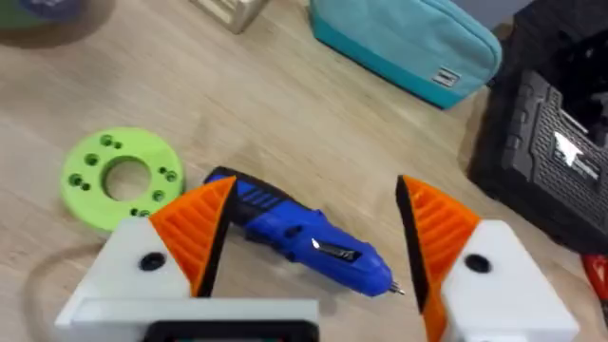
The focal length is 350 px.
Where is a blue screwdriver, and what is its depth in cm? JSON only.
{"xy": [283, 224], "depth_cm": 30.6}
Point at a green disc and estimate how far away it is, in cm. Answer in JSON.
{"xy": [121, 143], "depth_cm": 28.6}
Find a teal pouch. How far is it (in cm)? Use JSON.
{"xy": [414, 39], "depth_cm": 38.0}
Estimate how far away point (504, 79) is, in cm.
48.3
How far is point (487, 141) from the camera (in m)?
0.445
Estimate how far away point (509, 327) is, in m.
0.097
